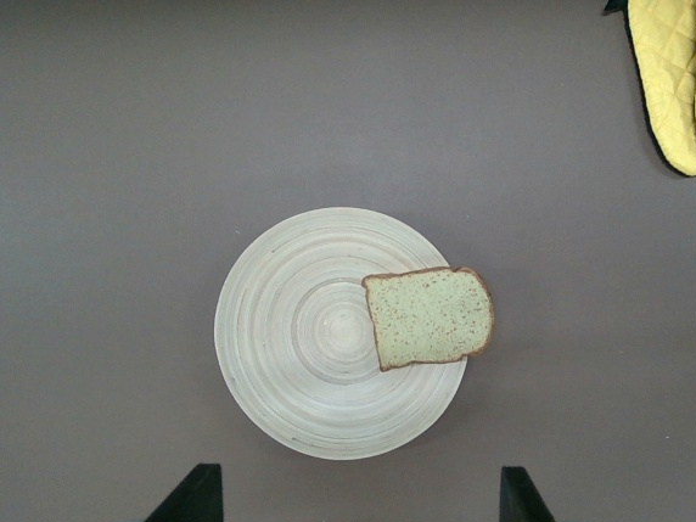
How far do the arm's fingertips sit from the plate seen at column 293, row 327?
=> 42.8 centimeters
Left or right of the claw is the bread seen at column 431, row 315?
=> right
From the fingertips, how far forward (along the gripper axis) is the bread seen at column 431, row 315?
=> 37.3 centimeters
